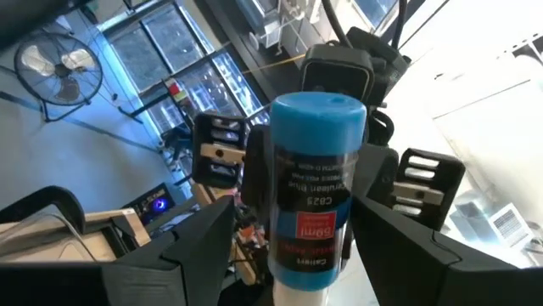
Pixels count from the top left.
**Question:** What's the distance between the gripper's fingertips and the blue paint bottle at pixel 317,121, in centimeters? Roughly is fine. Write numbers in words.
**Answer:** Four centimetres.

